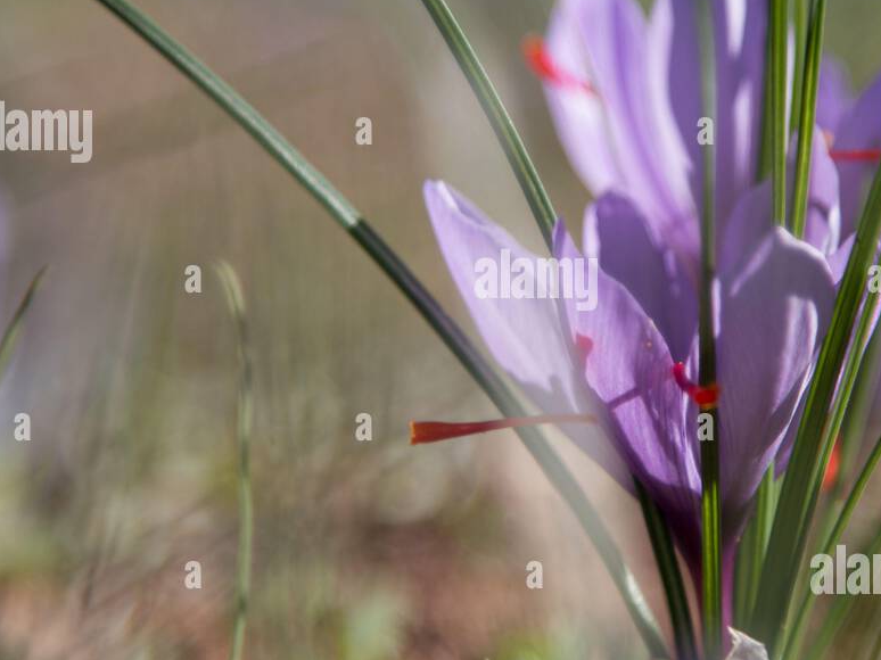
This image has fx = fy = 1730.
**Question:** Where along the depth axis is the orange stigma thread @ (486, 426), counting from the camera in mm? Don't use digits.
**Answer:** one hundred seventy-nine millimetres

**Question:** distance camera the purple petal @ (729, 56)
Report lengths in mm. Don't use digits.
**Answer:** one hundred ninety-seven millimetres

